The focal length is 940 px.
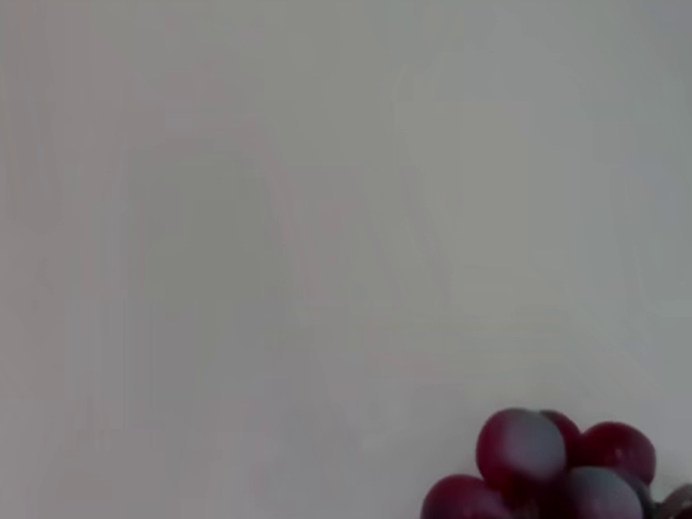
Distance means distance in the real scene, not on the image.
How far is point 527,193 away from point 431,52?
0.250 ft

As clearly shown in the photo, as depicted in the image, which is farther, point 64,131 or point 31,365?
point 64,131

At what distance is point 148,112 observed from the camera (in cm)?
34.9

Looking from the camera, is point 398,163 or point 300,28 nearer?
point 398,163

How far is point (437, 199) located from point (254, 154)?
0.067 metres

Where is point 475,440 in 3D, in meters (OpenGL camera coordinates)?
(0.036, -0.051, -0.267)

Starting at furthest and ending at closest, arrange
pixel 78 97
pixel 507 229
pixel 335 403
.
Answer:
pixel 78 97
pixel 507 229
pixel 335 403

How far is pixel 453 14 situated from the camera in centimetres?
37.2

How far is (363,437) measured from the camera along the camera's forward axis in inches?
10.58

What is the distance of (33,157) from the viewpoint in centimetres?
33.8

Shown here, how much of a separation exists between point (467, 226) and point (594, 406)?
2.90 inches

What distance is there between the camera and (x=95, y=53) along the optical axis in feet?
1.209

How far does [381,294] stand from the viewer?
29.7 cm

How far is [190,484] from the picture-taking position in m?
0.263

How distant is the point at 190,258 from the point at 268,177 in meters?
0.041

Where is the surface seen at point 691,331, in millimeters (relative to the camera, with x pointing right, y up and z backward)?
(104, -22, -285)

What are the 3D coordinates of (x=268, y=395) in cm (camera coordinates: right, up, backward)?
(-2.3, -4.0, -27.8)

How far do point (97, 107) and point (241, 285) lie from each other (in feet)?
0.328

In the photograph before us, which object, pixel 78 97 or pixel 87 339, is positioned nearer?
pixel 87 339

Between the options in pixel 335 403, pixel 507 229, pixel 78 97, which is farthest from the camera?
pixel 78 97

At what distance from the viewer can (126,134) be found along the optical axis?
13.51 inches

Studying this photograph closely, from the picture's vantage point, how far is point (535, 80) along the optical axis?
1.149ft

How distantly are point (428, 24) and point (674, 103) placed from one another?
0.097 meters
